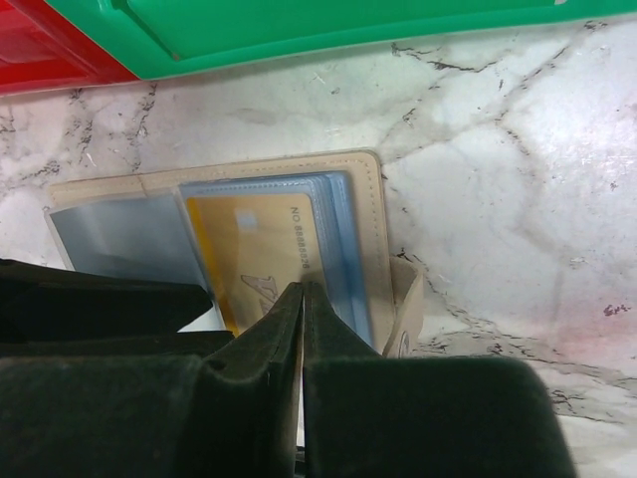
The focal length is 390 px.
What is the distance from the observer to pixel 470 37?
109 mm

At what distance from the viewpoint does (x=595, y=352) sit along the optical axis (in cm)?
13.8

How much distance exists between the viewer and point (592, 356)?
0.139m

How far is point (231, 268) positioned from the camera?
16.5 centimetres

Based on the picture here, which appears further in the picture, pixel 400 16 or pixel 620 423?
pixel 620 423

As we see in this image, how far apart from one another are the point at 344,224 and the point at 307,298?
0.033m

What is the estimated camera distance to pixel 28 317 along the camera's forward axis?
0.450ft

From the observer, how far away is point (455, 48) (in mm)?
111

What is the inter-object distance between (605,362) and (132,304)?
0.595 ft

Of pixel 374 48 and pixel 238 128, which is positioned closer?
pixel 374 48

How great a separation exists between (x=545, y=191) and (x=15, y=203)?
0.252 meters

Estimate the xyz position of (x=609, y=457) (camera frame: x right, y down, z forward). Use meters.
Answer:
(0.117, 0.088, 0.157)

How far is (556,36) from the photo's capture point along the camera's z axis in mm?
102

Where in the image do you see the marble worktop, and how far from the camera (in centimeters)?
(478,149), 12.1 centimeters

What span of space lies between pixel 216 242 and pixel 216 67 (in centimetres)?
7.7

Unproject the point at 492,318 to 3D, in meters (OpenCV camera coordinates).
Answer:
(0.064, 0.029, 0.146)

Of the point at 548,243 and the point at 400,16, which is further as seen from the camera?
the point at 548,243

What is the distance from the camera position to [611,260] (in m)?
0.123
